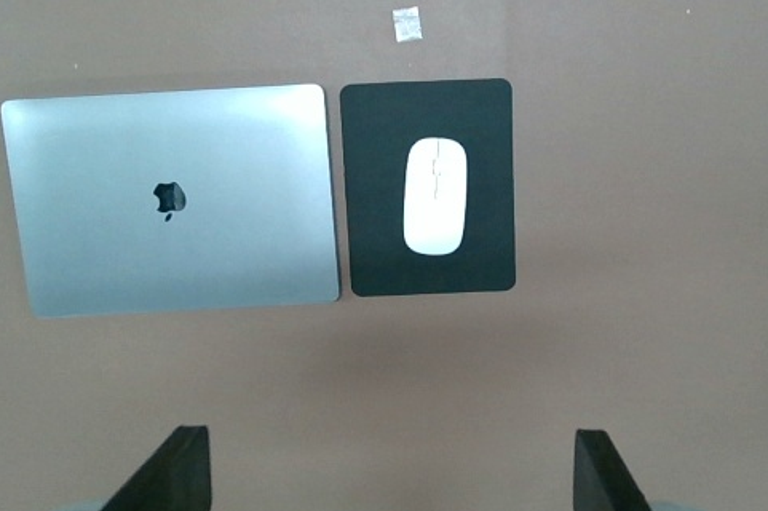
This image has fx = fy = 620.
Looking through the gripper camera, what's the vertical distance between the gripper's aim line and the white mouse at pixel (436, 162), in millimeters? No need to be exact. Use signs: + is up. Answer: 70
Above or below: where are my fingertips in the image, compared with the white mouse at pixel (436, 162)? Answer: below
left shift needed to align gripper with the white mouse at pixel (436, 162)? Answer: no
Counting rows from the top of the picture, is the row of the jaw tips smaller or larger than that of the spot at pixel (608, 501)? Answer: smaller
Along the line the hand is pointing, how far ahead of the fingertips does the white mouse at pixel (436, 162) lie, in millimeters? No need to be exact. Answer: 435
